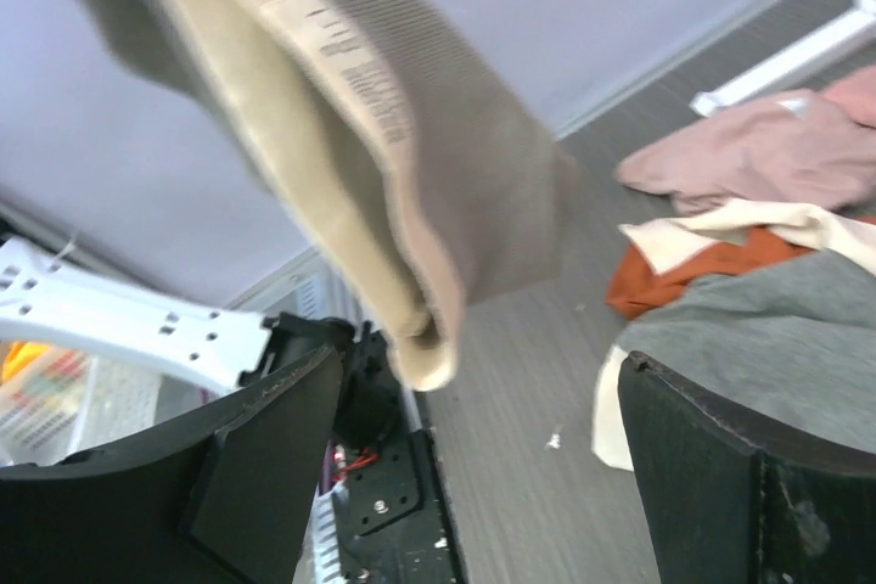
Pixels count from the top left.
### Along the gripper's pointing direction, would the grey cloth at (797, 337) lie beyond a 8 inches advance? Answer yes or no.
no

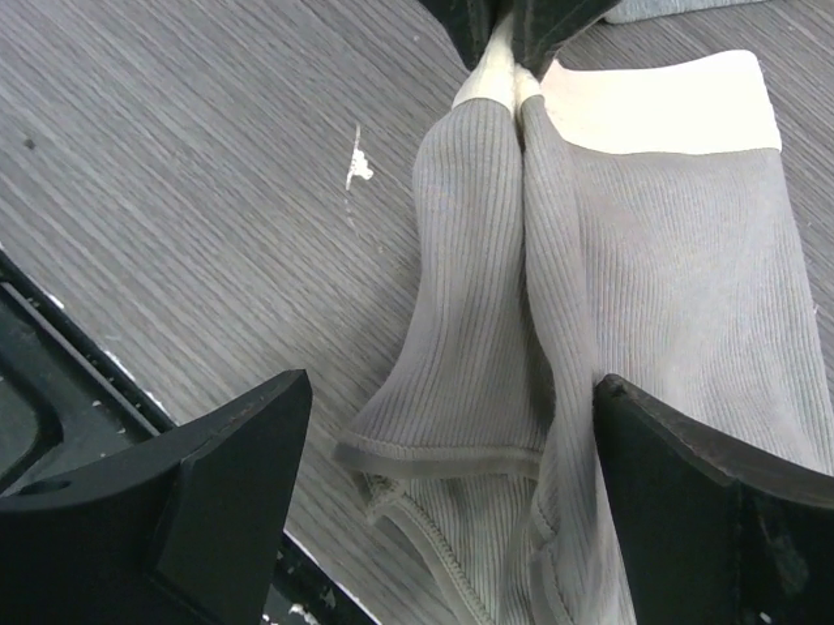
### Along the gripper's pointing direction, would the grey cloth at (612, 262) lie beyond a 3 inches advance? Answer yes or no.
no

